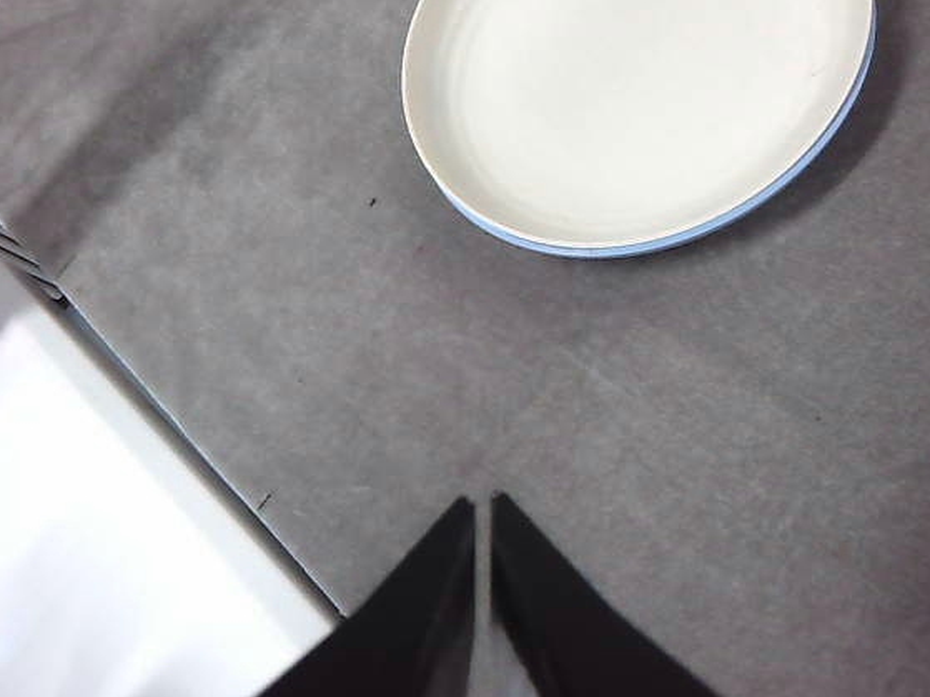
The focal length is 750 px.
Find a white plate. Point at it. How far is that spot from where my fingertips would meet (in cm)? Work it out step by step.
Where the fingertips would meet: pixel (485, 520), depth ≈ 12.3 cm
White plate: pixel (611, 97), depth ≈ 35.0 cm
Forward = object depth − fingertip depth = 35.0 − 12.3 = 22.7 cm
Right of the fingertips ≈ 6.1 cm
Down from the fingertips ≈ -14.3 cm
Distance = √(forward² + right² + down²) = √(22.7² + 6.1² + (-14.3)²) = 27.5 cm
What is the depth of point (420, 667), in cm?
7.4
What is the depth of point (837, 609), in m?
0.254
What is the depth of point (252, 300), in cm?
39.7
